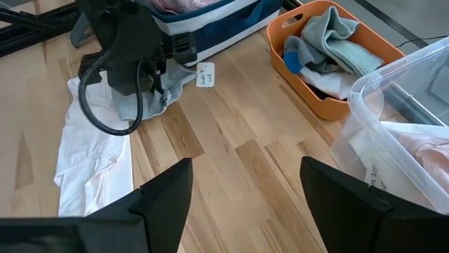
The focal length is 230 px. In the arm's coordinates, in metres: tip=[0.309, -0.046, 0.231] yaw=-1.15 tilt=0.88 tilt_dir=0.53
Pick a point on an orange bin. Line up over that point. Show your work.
Orange bin: pixel (331, 108)
Spot straight below the gripper: (258, 225)
Offset right in the picture ≈ 0.122 m
Offset up in the picture ≈ 0.160 m
Picture right, in the arm's axes = (cos(yaw), sin(yaw)) = (cos(-1.15), sin(-1.15)) = (0.408, -0.913)
Picture up, in the arm's axes = (-sin(yaw), cos(yaw)) = (0.913, 0.408)
Move = offset right × picture right + offset up × picture up = 0.122 × (0.408, -0.913) + 0.160 × (0.913, 0.408) = (0.196, -0.046) m
New position = tip + move = (0.309, -0.046) + (0.196, -0.046) = (0.505, -0.092) m
Length of the move = √(0.196² + (-0.046)²) = 0.201 m
Already lined up (within 0.02 m)? 0.201 ≥ 0.02, so no
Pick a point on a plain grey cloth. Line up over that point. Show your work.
Plain grey cloth: pixel (178, 76)
Spot straight below the gripper: (258, 225)
Offset right in the picture ≈ -0.139 m
Offset up in the picture ≈ 0.267 m
Picture right, in the arm's axes = (cos(yaw), sin(yaw)) = (cos(-1.15), sin(-1.15)) = (0.408, -0.913)
Picture up, in the arm's axes = (-sin(yaw), cos(yaw)) = (0.913, 0.408)
Move = offset right × picture right + offset up × picture up = -0.139 × (0.408, -0.913) + 0.267 × (0.913, 0.408) = (0.187, 0.236) m
New position = tip + move = (0.309, -0.046) + (0.187, 0.236) = (0.496, 0.190) m
Length of the move = √(0.187² + 0.236²) = 0.301 m
Already lined up (within 0.02 m)? 0.301 ≥ 0.02, so no
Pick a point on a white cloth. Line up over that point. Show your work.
White cloth: pixel (334, 83)
Spot straight below the gripper: (258, 225)
Offset right in the picture ≈ 0.133 m
Offset up in the picture ≈ 0.201 m
Picture right, in the arm's axes = (cos(yaw), sin(yaw)) = (cos(-1.15), sin(-1.15)) = (0.408, -0.913)
Picture up, in the arm's axes = (-sin(yaw), cos(yaw)) = (0.913, 0.408)
Move = offset right × picture right + offset up × picture up = 0.133 × (0.408, -0.913) + 0.201 × (0.913, 0.408) = (0.238, -0.039) m
New position = tip + move = (0.309, -0.046) + (0.238, -0.039) = (0.547, -0.085) m
Length of the move = √(0.238² + (-0.039)²) = 0.241 m
Already lined up (within 0.02 m)? 0.241 ≥ 0.02, so no
